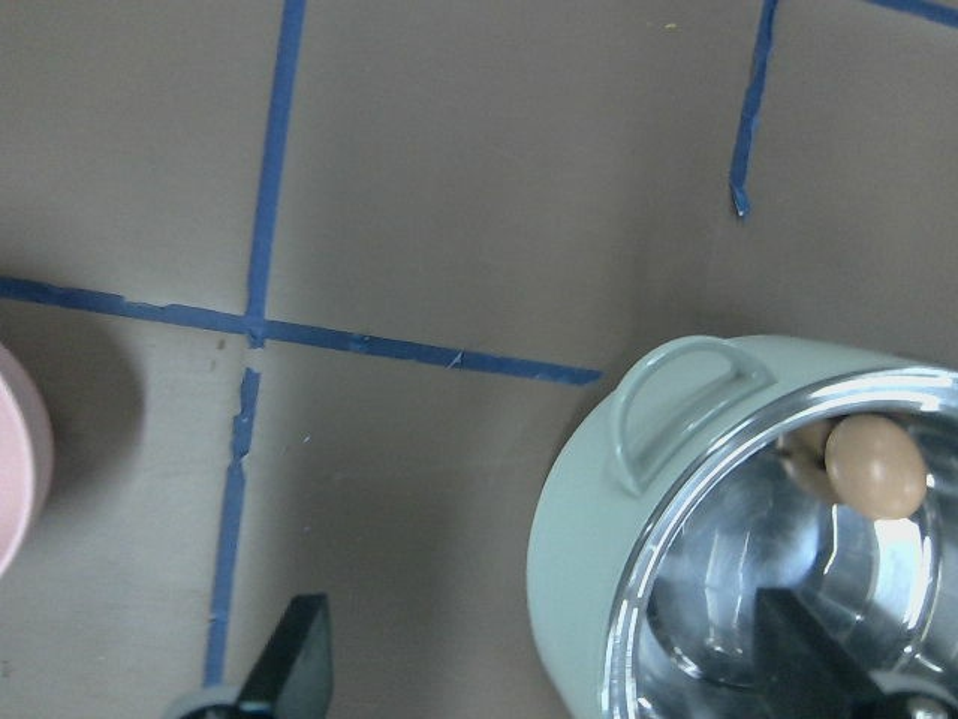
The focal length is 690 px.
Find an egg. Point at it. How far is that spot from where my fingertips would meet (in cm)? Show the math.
Where the fingertips would meet: at (536, 611), depth ≈ 16.0 cm
Egg: at (876, 468), depth ≈ 32.9 cm
Ahead = object depth − fingertip depth = 32.9 − 16.0 = 16.9 cm
Right of the fingertips ≈ 17.4 cm
Down from the fingertips ≈ -0.7 cm
Distance = √(ahead² + right² + down²) = √(16.9² + 17.4² + (-0.7)²) = 24.3 cm
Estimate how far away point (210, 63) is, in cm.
33.5
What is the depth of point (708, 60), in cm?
37.3
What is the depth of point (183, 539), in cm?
35.6
